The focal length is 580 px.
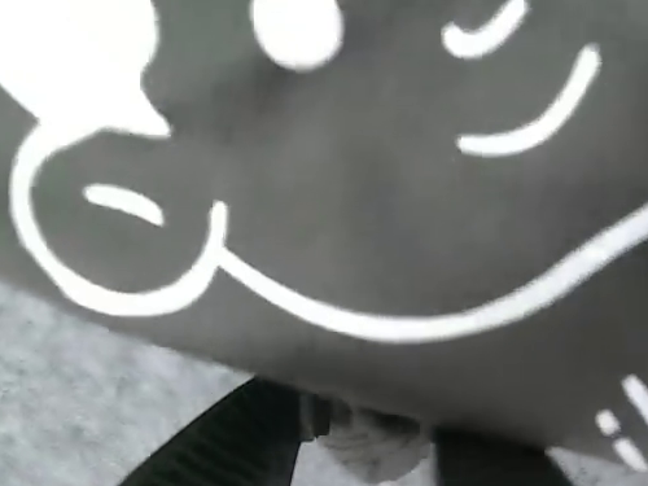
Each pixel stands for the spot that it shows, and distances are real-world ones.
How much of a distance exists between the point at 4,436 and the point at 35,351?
0.121 ft

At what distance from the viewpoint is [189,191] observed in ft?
0.322

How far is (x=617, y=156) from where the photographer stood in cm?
8.0

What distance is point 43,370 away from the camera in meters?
0.137

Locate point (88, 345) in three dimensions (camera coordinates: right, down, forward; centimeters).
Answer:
(-5.0, 2.2, 13.0)

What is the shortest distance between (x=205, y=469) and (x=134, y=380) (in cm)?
4.7

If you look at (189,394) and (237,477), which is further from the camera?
(189,394)

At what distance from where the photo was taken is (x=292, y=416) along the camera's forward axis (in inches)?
4.50

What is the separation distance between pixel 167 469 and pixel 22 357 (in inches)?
2.46

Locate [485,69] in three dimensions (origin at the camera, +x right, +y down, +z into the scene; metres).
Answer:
(0.022, -0.024, 0.080)

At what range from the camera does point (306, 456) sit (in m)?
0.137

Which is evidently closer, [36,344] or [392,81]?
[392,81]

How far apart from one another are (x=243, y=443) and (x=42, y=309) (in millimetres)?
55

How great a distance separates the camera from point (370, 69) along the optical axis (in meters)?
0.087

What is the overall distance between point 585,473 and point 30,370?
127 millimetres

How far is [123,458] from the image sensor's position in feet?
0.492

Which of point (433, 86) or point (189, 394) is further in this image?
point (189, 394)

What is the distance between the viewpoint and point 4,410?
5.82 inches

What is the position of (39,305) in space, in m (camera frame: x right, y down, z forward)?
(-0.058, 0.013, 0.126)

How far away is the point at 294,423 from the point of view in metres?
0.114
